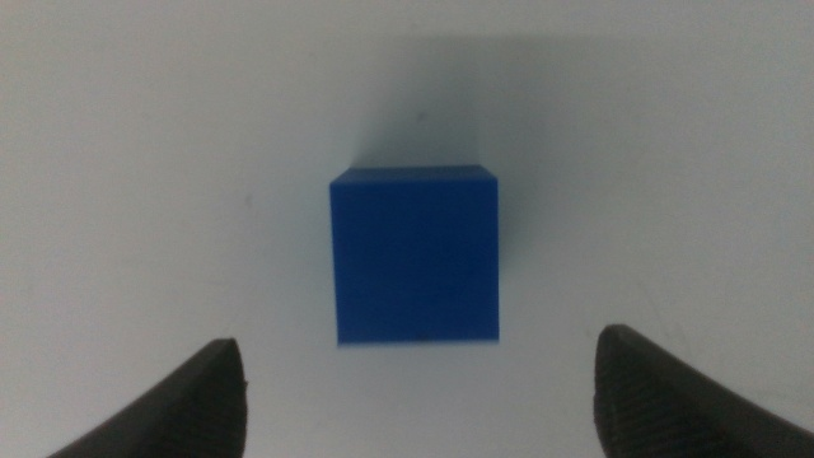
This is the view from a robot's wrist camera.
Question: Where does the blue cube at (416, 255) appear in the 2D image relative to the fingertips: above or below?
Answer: In the 2D image, the blue cube at (416, 255) is above the fingertips.

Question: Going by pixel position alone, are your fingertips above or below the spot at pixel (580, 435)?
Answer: In the photo, the fingertips are above the spot at pixel (580, 435).

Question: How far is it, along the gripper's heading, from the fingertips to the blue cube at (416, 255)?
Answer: Estimated 5.5 cm.

